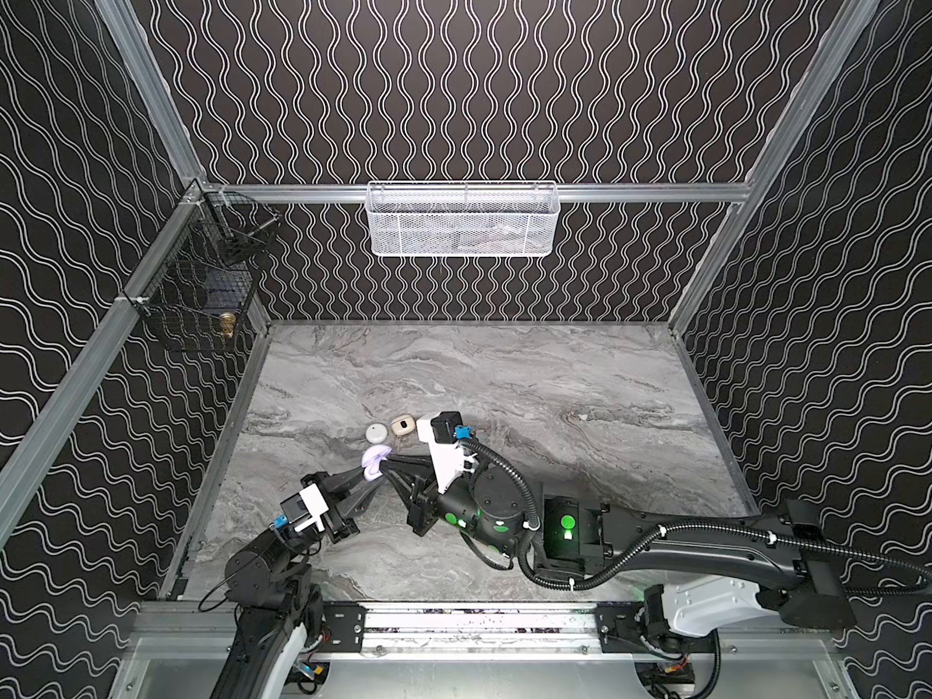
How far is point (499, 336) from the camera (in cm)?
120.1
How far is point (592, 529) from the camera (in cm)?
47.0
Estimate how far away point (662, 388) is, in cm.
109.1
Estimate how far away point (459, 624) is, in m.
0.767
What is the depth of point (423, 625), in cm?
77.4
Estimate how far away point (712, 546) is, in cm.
43.4
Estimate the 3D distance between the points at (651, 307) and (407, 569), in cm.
94.4
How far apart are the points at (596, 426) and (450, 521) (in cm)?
61.6
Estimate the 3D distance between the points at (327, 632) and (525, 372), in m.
0.709
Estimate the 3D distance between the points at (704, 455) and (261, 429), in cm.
101.7
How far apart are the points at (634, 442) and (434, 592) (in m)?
0.550
